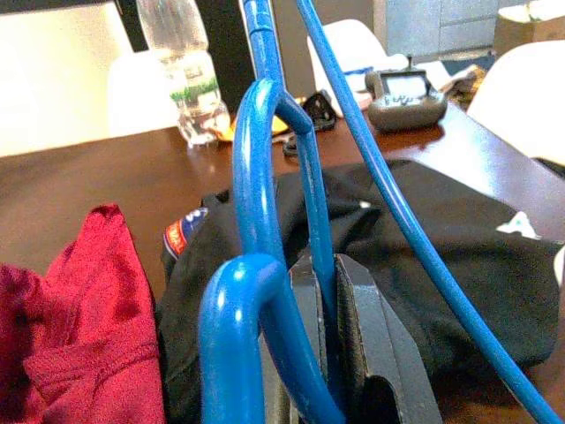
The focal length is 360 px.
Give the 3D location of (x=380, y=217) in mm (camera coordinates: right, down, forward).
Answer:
(62, 7, 230)

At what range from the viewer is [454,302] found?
0.105 meters

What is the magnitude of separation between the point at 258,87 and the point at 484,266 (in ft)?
0.522

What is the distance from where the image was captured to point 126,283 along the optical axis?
10.38 inches

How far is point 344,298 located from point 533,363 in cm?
13.5

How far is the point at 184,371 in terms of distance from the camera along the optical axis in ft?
0.592

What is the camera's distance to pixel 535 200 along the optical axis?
0.959ft

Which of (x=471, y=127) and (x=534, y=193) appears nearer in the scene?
(x=534, y=193)

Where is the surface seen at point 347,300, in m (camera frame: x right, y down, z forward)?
(0.015, 0.022, 0.083)

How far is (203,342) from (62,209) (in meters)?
0.497

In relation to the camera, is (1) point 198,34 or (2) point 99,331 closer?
(2) point 99,331

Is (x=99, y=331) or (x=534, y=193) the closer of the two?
(x=99, y=331)

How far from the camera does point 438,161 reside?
0.381 m

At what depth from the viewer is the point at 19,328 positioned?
0.807 feet

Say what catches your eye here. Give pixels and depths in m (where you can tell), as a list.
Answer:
- water bottle (184, 76)
- hanger (266, 221)
- controller (407, 92): 0.497 m

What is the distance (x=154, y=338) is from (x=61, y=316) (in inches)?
3.99

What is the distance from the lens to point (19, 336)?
24.2 cm

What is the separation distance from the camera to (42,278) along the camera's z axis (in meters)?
0.287
